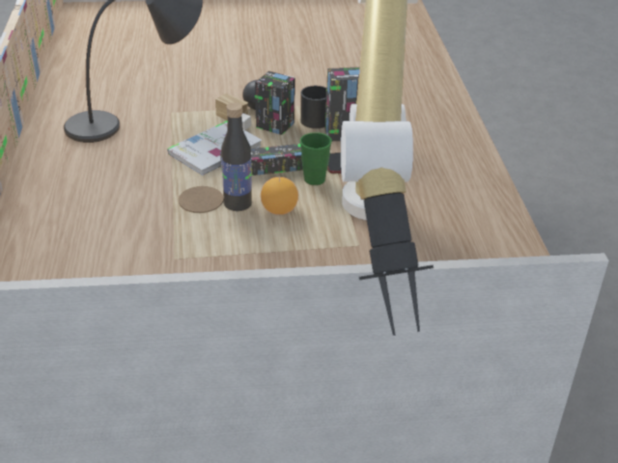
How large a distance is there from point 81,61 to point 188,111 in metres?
0.41

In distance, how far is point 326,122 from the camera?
6.641 ft

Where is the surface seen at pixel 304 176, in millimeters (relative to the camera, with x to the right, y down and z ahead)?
(-9, -120, 1864)

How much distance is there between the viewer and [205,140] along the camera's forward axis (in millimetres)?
1975

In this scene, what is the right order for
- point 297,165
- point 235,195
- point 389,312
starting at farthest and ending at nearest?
point 297,165
point 235,195
point 389,312

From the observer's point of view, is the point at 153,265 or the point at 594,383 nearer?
the point at 153,265

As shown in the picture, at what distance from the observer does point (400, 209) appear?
1302mm

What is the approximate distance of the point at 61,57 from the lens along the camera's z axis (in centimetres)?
233.0

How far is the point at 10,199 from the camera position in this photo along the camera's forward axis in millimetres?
1806

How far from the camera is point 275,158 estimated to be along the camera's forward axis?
1877 millimetres

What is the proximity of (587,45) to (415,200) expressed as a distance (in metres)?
2.77

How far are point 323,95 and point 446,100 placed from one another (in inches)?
12.97

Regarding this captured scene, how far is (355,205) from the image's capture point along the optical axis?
175.5 centimetres

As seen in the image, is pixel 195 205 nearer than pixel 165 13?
Yes

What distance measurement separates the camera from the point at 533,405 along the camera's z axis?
1666 mm

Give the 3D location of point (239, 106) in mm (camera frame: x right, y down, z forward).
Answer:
(-134, -242, 1668)

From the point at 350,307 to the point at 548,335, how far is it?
0.38 meters
